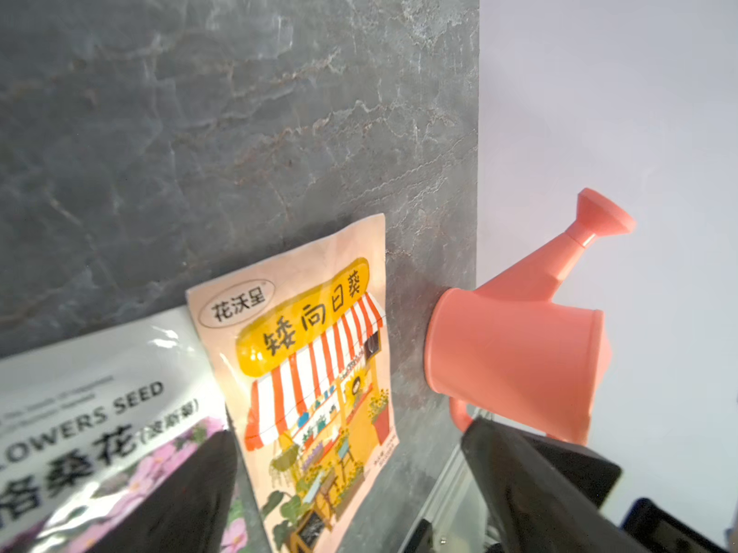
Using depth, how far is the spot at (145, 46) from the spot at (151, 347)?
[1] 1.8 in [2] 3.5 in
2
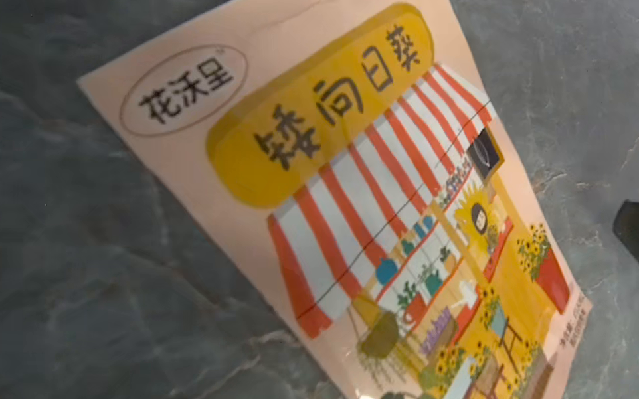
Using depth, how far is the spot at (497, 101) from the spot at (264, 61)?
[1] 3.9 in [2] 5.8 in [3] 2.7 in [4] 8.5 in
1
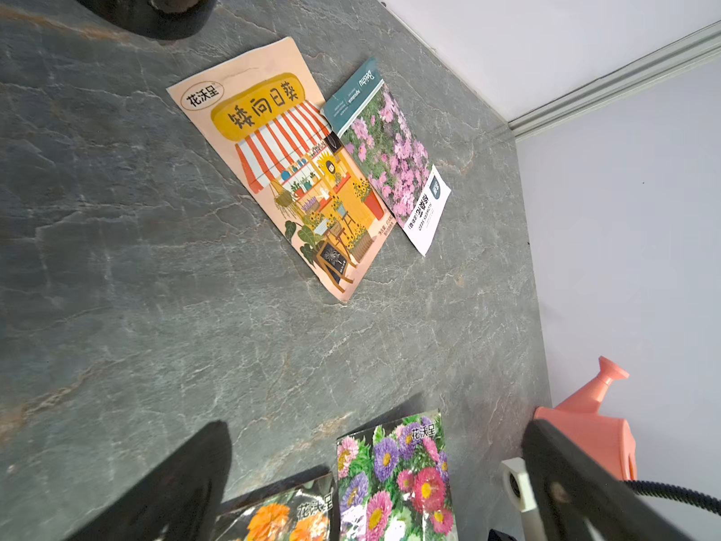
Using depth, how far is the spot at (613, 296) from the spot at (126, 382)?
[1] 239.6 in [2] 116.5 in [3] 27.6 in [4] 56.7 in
3
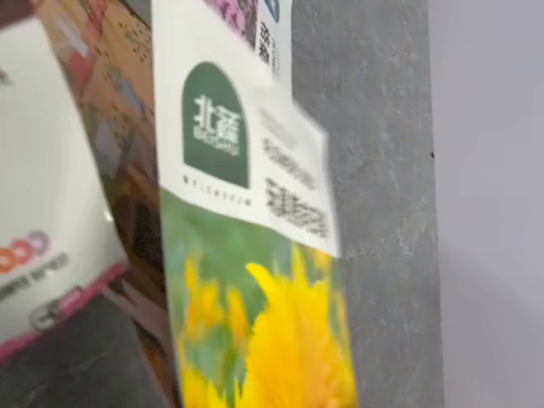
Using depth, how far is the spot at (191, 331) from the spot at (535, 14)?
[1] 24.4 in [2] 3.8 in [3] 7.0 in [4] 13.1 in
1
